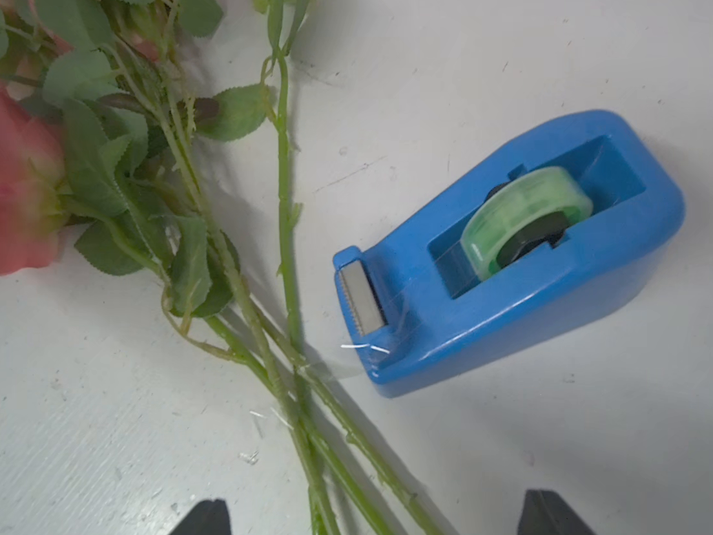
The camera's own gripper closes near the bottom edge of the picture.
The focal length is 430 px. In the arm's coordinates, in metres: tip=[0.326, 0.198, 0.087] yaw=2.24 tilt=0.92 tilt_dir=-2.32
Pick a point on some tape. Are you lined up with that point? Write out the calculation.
Tape: at (535, 274)
Going straight down, the gripper lands at: (381, 505)
Error right in the image ~ 0.058 m
Error up in the image ~ 0.065 m
Image right, in the arm's axes = (cos(yaw), sin(yaw)) = (cos(2.24), sin(2.24)) = (-0.620, 0.784)
Image up, in the arm's axes = (-sin(yaw), cos(yaw)) = (-0.784, -0.620)
Move = error right * image right + error up * image up = 0.058 * (-0.620, 0.784) + 0.065 * (-0.784, -0.620) = (-0.087, 0.005) m
Target = tip + move = (0.326, 0.198) + (-0.087, 0.005) = (0.239, 0.203) m
Distance to move = sqrt((-0.087)**2 + 0.005**2) = 0.087 m
Lined up (within 0.02 m)? 0.087 >= 0.02, so no
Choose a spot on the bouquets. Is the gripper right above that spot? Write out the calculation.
Bouquets: at (193, 271)
Going straight down, the gripper lands at: (381, 505)
Error right in the image ~ -0.079 m
Error up in the image ~ 0.087 m
Image right, in the arm's axes = (cos(yaw), sin(yaw)) = (cos(2.24), sin(2.24)) = (-0.620, 0.784)
Image up, in the arm's axes = (-sin(yaw), cos(yaw)) = (-0.784, -0.620)
Move = error right * image right + error up * image up = -0.079 * (-0.620, 0.784) + 0.087 * (-0.784, -0.620) = (-0.019, -0.116) m
Target = tip + move = (0.326, 0.198) + (-0.019, -0.116) = (0.307, 0.082) m
Distance to move = sqrt((-0.019)**2 + (-0.116)**2) = 0.118 m
Lined up (within 0.02 m)? 0.118 >= 0.02, so no
